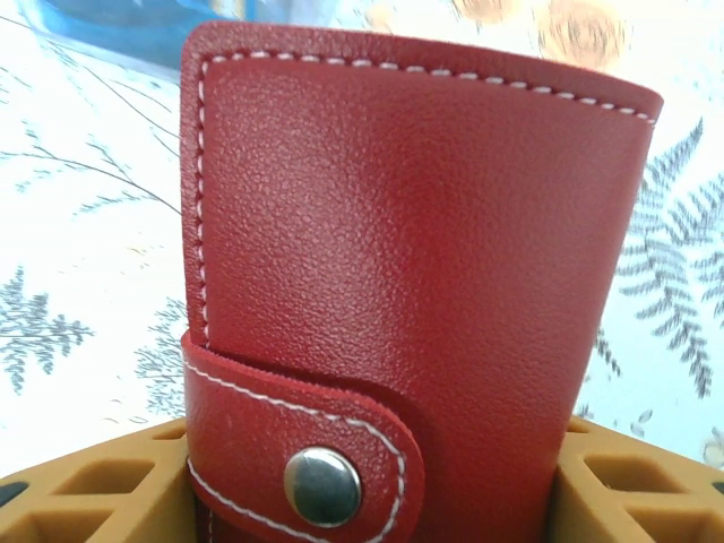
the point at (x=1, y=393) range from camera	6.1 inches
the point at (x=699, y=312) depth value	6.1 inches
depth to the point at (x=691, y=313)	6.1 inches
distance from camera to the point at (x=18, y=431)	6.0 inches
